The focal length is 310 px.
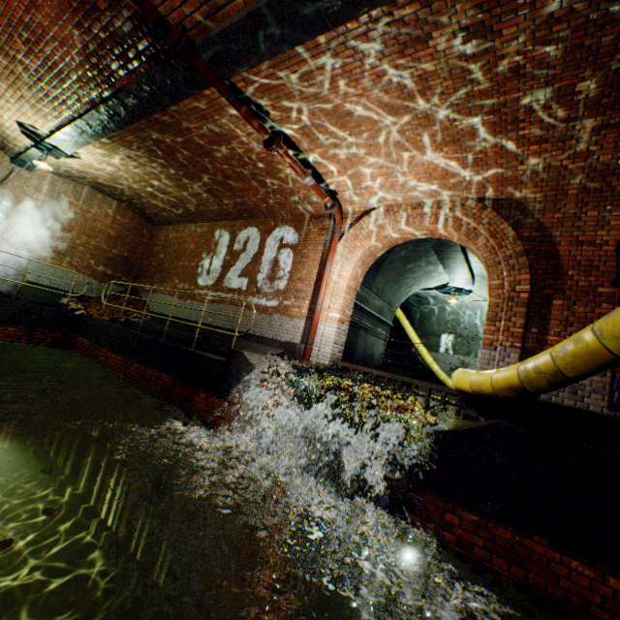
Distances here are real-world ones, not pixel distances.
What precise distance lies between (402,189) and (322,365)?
448 cm

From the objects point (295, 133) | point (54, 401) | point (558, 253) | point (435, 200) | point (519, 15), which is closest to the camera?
point (519, 15)

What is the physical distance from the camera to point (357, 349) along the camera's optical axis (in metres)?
10.5

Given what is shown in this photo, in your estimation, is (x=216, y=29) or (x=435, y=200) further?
(x=435, y=200)

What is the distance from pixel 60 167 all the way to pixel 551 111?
13.1 m

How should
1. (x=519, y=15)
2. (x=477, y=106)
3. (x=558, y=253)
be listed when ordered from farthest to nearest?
(x=558, y=253) > (x=477, y=106) > (x=519, y=15)

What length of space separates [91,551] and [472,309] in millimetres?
14940

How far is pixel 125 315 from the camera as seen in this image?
12.0 m

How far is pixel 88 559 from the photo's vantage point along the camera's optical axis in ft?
20.9

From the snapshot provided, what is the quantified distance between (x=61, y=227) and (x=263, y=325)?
8957 mm

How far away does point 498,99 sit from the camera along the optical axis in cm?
454

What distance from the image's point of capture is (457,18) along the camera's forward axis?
11.5ft

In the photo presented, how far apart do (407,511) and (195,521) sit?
13.2 ft

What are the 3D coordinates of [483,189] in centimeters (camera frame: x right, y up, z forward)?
(349, 242, 622)

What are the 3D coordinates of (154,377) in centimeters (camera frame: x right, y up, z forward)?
(-374, -162, 746)

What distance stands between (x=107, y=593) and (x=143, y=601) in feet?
2.49

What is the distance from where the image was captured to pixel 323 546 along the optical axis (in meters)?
4.52

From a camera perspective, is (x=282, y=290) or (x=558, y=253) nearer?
(x=558, y=253)

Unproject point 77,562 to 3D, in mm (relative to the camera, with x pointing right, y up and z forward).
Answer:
(-4725, -5139, 6312)

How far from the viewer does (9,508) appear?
24.8 feet

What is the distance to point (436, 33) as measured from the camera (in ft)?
12.2

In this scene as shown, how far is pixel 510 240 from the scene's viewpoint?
5.92m

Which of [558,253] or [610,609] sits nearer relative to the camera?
[610,609]
